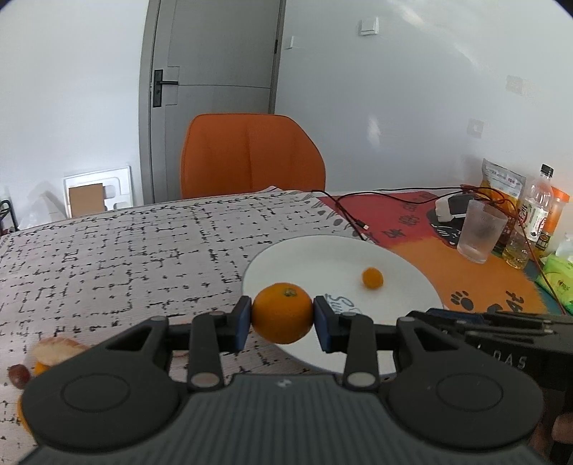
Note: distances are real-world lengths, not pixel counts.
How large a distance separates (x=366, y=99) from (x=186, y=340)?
44.32 inches

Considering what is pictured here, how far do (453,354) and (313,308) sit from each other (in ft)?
0.27

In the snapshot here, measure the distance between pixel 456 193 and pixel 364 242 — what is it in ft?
1.37

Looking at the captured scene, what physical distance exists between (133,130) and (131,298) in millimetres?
1469

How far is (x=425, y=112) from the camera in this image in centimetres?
73.3

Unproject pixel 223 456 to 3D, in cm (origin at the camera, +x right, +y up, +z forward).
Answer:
(-1.1, -4.0, 3.6)

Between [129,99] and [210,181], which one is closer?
[210,181]

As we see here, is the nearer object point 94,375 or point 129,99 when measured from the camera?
point 94,375

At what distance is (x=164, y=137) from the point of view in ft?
4.64

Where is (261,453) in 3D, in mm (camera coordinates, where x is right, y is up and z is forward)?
(-4, -40, 37)

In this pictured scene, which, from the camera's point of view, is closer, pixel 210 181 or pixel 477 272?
pixel 477 272

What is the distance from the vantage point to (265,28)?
1.33 metres

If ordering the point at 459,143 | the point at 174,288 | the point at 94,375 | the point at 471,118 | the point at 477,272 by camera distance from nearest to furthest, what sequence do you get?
the point at 94,375, the point at 174,288, the point at 477,272, the point at 471,118, the point at 459,143

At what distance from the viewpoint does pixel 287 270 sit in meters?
0.30

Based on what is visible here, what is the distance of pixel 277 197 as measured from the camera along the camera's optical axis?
535 millimetres

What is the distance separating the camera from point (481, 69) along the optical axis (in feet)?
1.65

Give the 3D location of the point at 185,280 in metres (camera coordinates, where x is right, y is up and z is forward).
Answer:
(-0.113, -0.047, 0.288)

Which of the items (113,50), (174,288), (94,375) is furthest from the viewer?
(113,50)

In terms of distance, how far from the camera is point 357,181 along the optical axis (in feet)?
3.63

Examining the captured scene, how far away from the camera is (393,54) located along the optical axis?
769mm

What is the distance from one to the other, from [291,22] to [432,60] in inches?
42.99

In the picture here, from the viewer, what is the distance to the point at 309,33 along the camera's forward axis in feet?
3.78

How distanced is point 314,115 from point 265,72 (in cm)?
56.7
